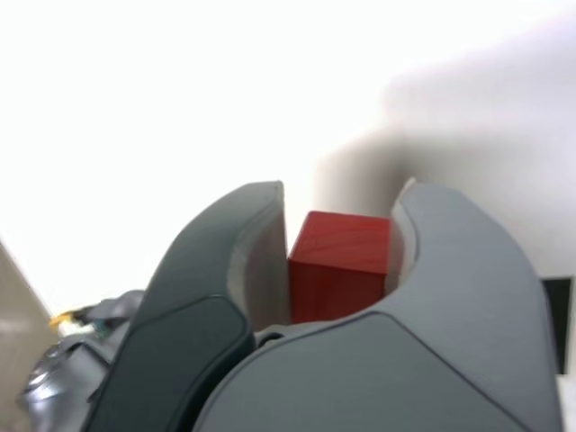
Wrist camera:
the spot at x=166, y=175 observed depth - 12.2 inches
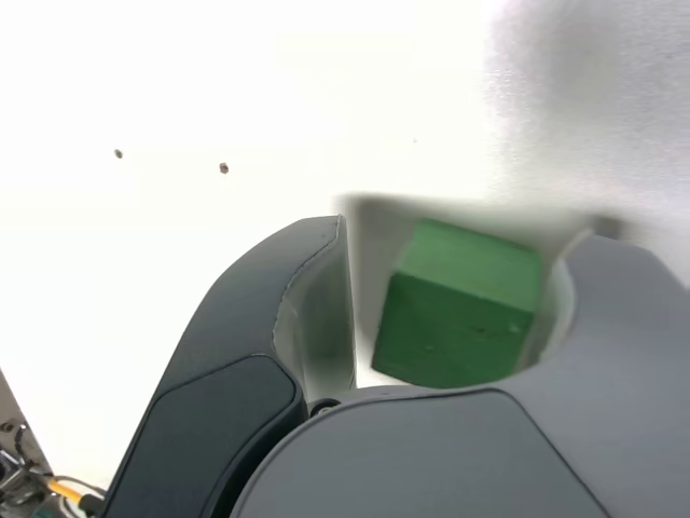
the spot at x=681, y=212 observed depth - 4.7 inches
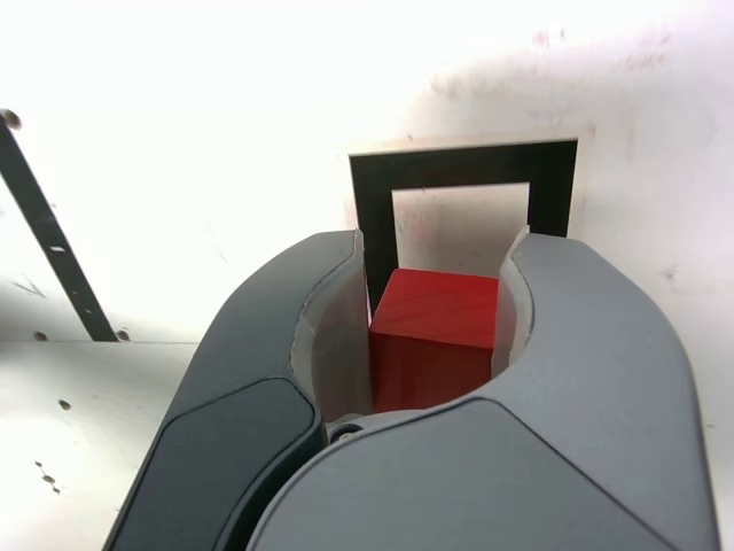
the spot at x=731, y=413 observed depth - 9.6 inches
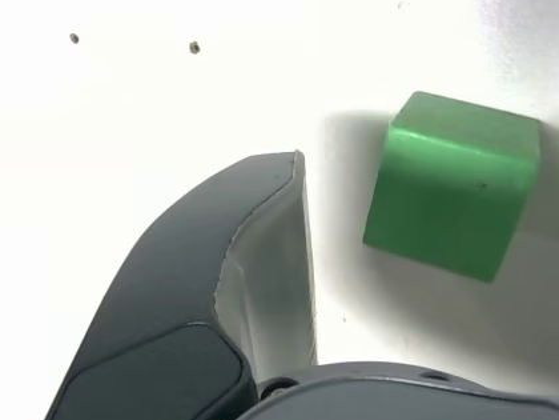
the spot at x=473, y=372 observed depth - 8.4 inches
